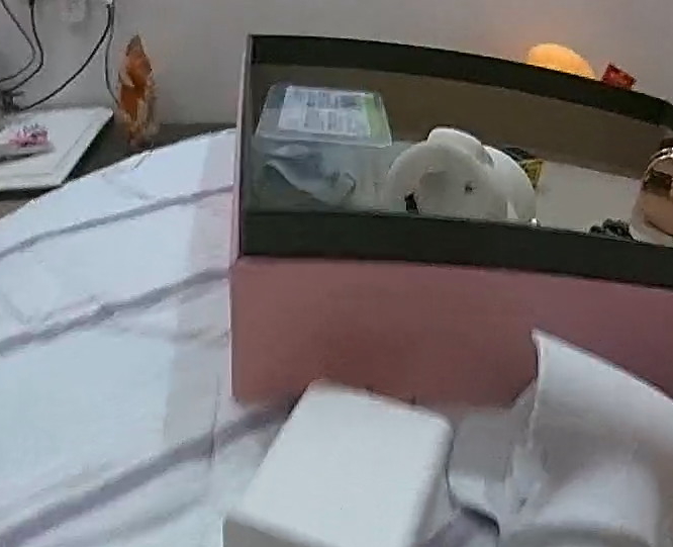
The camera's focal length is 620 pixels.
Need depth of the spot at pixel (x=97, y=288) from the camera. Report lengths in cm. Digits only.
21.1
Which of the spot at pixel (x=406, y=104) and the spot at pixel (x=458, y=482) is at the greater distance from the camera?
spot at pixel (x=406, y=104)
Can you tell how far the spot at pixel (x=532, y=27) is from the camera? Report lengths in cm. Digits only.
125.2
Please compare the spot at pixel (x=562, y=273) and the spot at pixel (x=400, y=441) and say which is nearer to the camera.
spot at pixel (x=400, y=441)
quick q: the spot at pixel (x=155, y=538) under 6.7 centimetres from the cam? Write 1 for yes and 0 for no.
0
